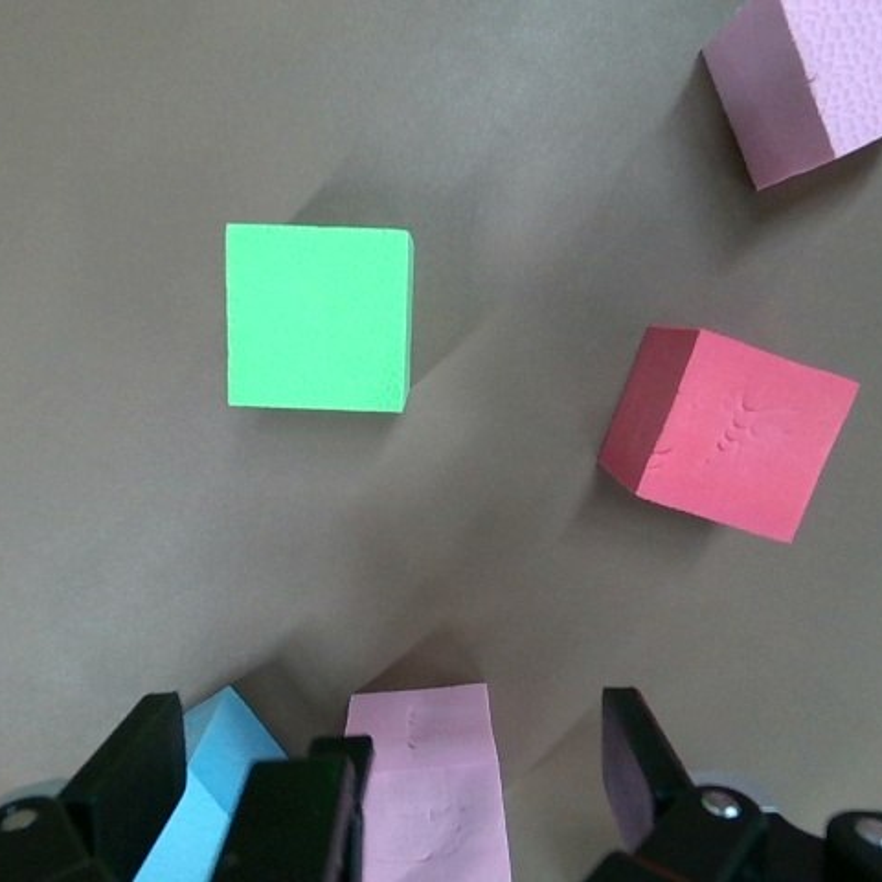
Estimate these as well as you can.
Query: If you cut the photo vertically between the green block at (318, 294) and the pink foam cube at (723, 430), would the pink foam cube at (723, 430) be on the right-hand piece?
Result: yes
Query: If a cover slid in from the right edge of the image, would the pink foam cube at (723, 430) be hidden after or before the green block at (318, 294)?
Result: before
